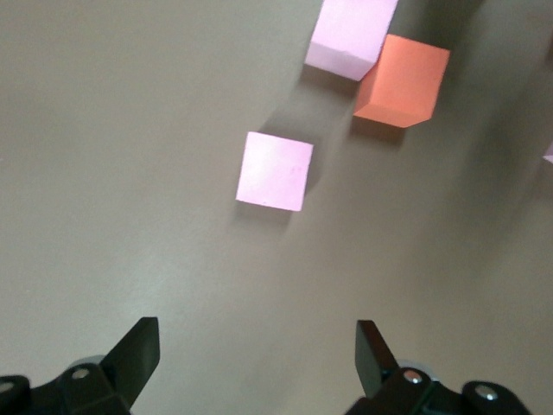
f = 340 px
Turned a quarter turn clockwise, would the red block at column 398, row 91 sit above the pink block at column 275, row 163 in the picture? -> No
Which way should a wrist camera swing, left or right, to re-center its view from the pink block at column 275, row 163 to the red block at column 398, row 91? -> Right
